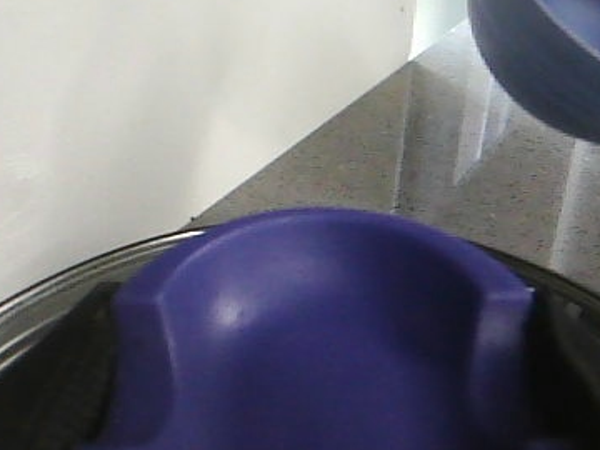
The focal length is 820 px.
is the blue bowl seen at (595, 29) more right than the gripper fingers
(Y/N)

Y

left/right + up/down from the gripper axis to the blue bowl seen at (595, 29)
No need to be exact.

right: 14 cm / down: 4 cm

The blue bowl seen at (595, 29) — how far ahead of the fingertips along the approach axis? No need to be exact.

31 cm

